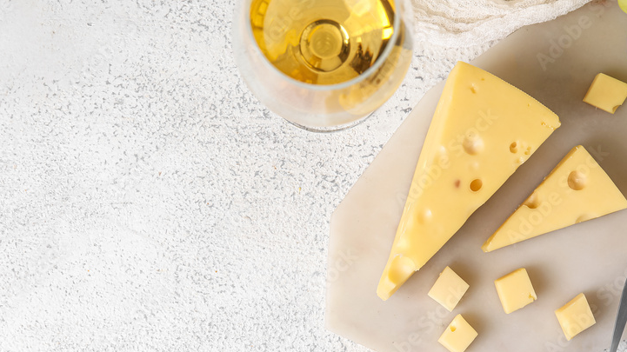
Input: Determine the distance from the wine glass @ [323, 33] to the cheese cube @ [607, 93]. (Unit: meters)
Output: 0.167 meters.
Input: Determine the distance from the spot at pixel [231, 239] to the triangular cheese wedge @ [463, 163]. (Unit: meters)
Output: 0.145 meters.
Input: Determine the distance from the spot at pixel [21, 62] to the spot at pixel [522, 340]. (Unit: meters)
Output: 0.342 meters.
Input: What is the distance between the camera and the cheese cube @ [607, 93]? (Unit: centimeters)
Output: 40.9 centimeters.
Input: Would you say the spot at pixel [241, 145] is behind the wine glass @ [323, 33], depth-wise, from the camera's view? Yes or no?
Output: Yes.
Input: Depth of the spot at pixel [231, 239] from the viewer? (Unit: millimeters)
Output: 435 millimeters.
